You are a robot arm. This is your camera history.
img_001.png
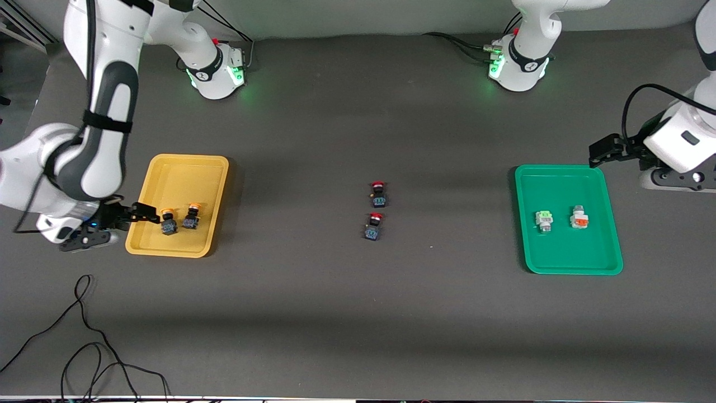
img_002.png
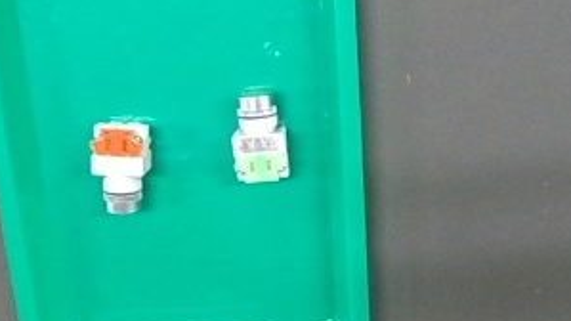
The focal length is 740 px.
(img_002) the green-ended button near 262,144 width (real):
3.6 centimeters
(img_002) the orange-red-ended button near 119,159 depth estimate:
52.3 centimeters
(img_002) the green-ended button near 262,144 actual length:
6.2 centimeters
